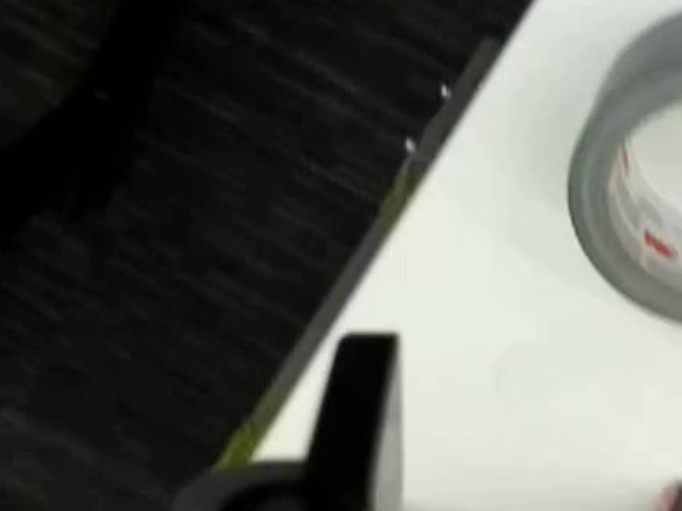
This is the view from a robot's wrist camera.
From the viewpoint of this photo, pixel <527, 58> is 17.7 inches away.
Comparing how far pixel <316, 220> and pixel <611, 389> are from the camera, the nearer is pixel <611, 389>.
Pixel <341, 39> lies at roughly 52.1 inches from the camera.
